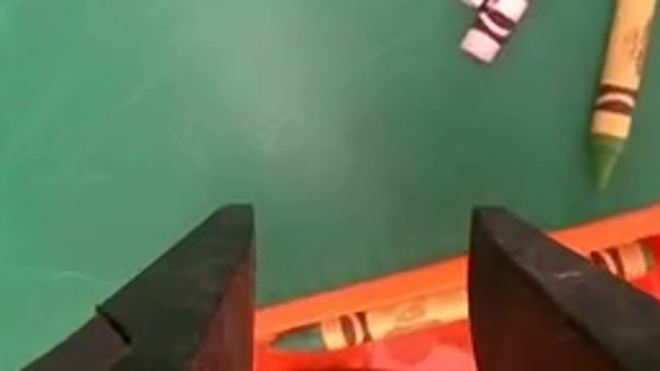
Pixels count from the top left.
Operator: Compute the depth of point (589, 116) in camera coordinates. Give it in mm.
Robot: 204
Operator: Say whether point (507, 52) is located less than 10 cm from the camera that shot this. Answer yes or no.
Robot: No.
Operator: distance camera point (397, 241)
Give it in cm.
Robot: 21.1
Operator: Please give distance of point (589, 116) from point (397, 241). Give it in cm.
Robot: 5.6
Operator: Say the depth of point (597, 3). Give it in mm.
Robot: 202
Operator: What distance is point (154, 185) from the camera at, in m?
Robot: 0.217
